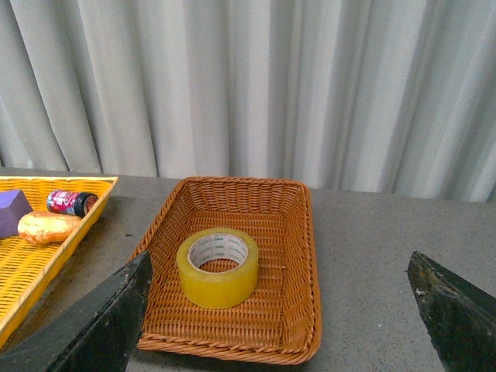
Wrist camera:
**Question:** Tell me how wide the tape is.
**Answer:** 10.2 cm

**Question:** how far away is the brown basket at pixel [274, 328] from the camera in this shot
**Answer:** 37.7 cm

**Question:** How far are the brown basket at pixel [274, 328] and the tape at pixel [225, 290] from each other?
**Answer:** 7.7 cm

